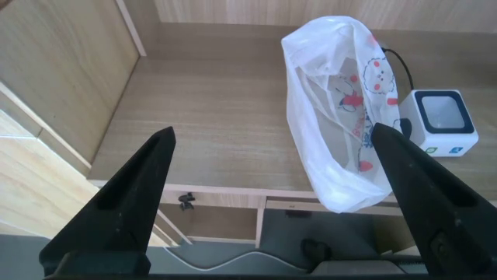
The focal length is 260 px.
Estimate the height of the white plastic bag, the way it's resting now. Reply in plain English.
In this pose, the height of the white plastic bag is 0.120 m.

